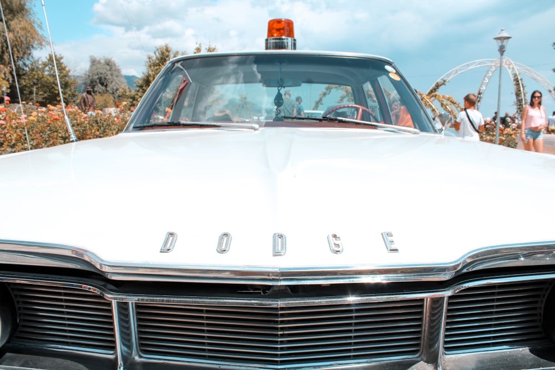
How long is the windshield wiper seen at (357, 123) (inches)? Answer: A ruler laid along the windshield wiper seen at (357, 123) would read about 23.0 in.
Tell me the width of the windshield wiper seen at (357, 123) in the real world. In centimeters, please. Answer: A grasp on the windshield wiper seen at (357, 123) requires a jaw opening of about 1.9 cm.
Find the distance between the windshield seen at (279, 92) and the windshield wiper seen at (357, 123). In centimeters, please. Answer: The straight-line distance between the windshield seen at (279, 92) and the windshield wiper seen at (357, 123) is 37.6 cm.
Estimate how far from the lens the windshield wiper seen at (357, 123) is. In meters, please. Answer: From where the picture was taken, the windshield wiper seen at (357, 123) is about 2.675 m away.
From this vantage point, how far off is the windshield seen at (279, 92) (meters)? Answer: From where the picture was taken, the windshield seen at (279, 92) is about 2.761 m away.
